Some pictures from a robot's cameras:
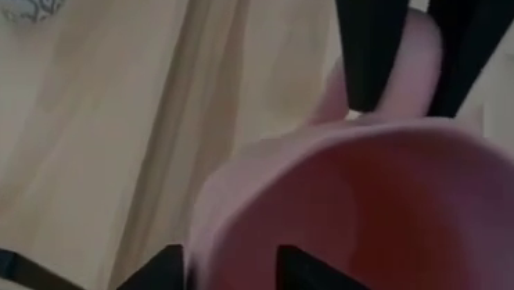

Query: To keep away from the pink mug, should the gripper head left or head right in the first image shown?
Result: left
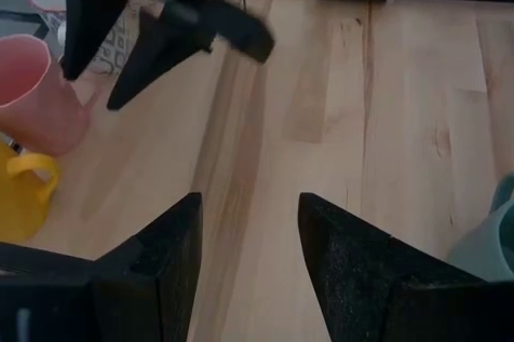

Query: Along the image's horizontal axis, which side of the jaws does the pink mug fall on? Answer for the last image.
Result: left
